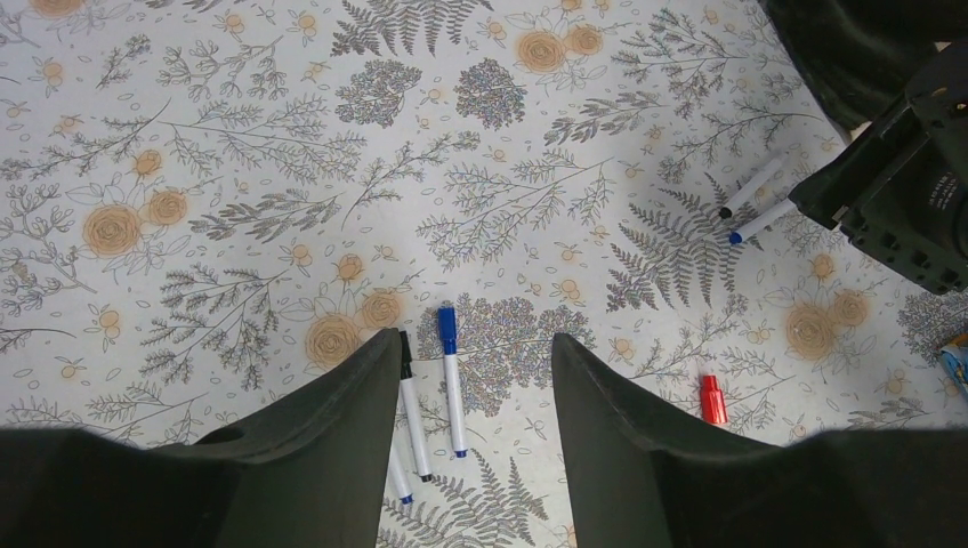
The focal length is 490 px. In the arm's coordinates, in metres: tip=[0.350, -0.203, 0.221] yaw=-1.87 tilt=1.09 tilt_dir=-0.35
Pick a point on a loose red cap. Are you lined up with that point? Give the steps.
Loose red cap: pixel (712, 400)
Where the gripper would land, going straight down: (455, 367)
Offset right in the image ≈ 0.187 m
Offset up in the image ≈ -0.023 m
Image right, in the arm's axes = (cos(yaw), sin(yaw)) = (cos(-1.87), sin(-1.87)) = (-0.295, -0.956)
Image up, in the arm's axes = (-sin(yaw), cos(yaw)) = (0.956, -0.295)
Move = offset right · image right + offset up · image up = 0.187 · (-0.295, -0.956) + (-0.023) · (0.956, -0.295) = (-0.077, -0.172) m
New position = tip + move = (0.350, -0.203) + (-0.077, -0.172) = (0.273, -0.375) m
Distance to move = √((-0.077)² + (-0.172)²) = 0.188 m
Lined up (within 0.02 m)? 0.188 ≥ 0.02, so no
